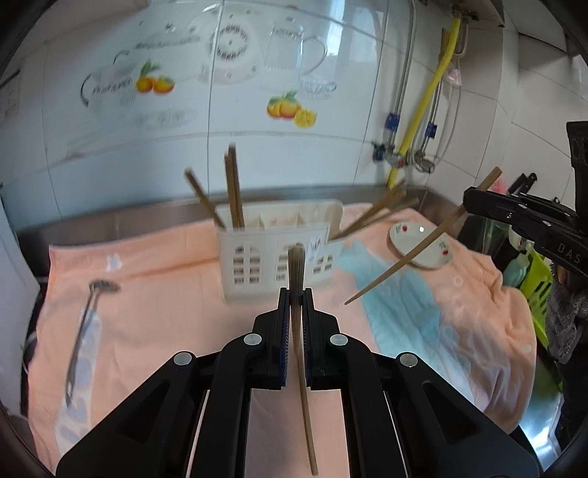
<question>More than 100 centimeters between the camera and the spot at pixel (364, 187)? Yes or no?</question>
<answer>no</answer>
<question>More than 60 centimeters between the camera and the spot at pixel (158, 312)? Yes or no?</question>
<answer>no</answer>
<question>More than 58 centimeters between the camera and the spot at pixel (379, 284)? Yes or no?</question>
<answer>no</answer>
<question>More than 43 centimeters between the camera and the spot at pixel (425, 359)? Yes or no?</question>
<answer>no</answer>
